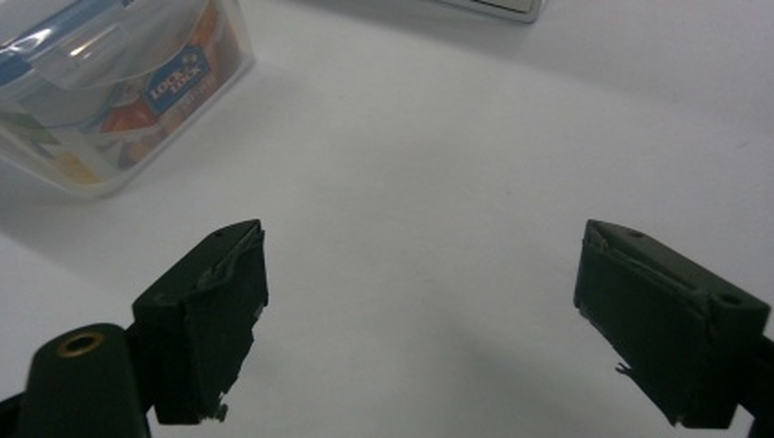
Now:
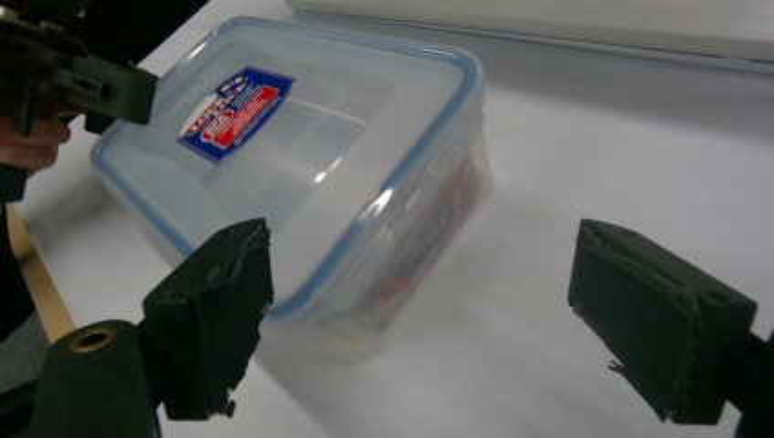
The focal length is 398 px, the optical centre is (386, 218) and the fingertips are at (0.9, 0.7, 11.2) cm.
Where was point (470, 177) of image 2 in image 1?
[226, 35]
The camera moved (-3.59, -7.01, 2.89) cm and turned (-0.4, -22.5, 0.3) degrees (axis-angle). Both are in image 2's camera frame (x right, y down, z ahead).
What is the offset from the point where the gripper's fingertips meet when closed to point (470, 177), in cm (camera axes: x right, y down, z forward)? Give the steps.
Same point in image 1: (226, 35)
Lens distortion: small
Without the rotation = (226, 35) rotated by (0.4, 22.5, -0.3) degrees = (389, 45)
Disparity in y = 45 - 177 = -132 px
Pixels from centre = 45 - 218 = -173 px
Depth = (focal length × move down - pixels from centre × move ahead) / disparity = (398 × (-7.01) - (-173) × 2.89) / (-132) = (-2789.98 - (-499.97)) / (-132) = -2290.01 / (-132) = 17.3 cm
Right of the camera = (x - centre x) × depth / focal length = (470 - 386) × 17.3 / 398 = 3.7 cm
Down from the camera = (y - centre y) × depth / focal length = (177 - 218) × 17.3 / 398 = -1.8 cm
Offset = (right, down, depth) - fingertips = (3.7, -1.8, 17.3) - (0.9, 0.7, 11.2) = (2.8, -2.5, 6.1) cm
Between the fingers? no
